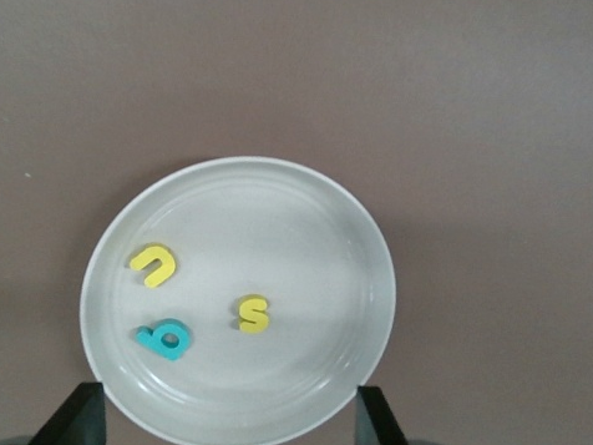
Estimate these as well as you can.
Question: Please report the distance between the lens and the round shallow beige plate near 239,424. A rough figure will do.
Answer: 33 centimeters

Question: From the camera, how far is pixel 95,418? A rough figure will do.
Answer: 14 centimeters

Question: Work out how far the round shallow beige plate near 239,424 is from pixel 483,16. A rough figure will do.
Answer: 32 centimeters

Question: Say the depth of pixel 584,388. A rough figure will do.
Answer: 42 centimeters

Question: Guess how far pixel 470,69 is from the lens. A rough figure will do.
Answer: 33 centimeters

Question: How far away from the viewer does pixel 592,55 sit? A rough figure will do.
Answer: 35 centimeters

